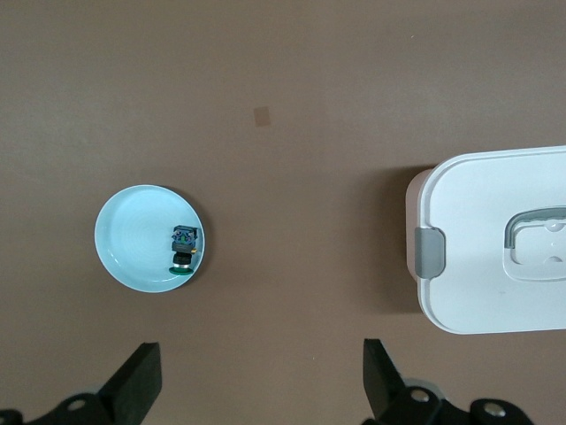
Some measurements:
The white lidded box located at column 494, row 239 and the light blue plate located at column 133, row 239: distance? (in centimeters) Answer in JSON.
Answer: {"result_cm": 54.6}
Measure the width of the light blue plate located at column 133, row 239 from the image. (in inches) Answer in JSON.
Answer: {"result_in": 7.2}
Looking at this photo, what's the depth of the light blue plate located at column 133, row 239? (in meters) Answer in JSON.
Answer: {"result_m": 0.583}
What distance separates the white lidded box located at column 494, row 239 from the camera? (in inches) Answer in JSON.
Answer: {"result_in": 16.8}
